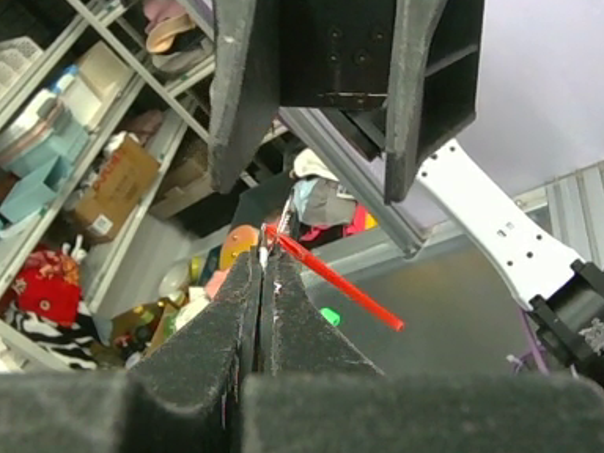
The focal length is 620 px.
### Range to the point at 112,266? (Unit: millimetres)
Around 2178 millimetres.

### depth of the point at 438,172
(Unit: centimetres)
Around 57.2 centimetres.

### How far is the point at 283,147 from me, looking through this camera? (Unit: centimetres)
Around 267.6 centimetres.

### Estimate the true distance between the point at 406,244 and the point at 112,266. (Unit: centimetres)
Around 150.1 centimetres.

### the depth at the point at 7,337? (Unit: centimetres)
Around 182.7 centimetres.

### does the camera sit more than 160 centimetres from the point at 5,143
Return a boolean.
True

